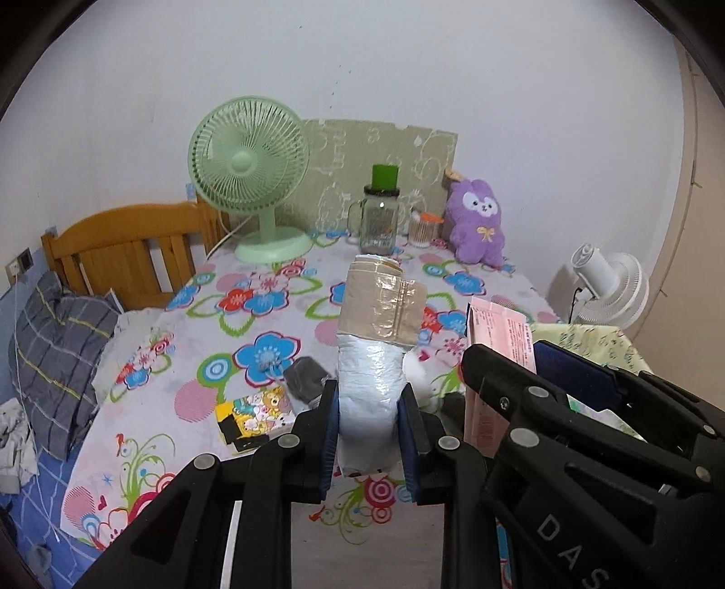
Q: Give me the difference in range between the green lid at (385, 177) and the flowered tablecloth at (254, 317), the first being farther.
A: 103 mm
Q: Give me the difference in range between the purple plush bunny at (477, 222) and the spot at pixel (603, 343), the first being farther.
A: 292 mm
Q: Give me the difference in range between the green desk fan at (249, 181) and the spot at pixel (380, 521), the first being farther.
A: 205 mm
Q: Between the purple plush bunny at (477, 222) and the white padded package at (369, 362), what's the distance?
A: 556 mm
Q: What's the camera's distance to the spot at pixel (408, 433)?
A: 86 mm
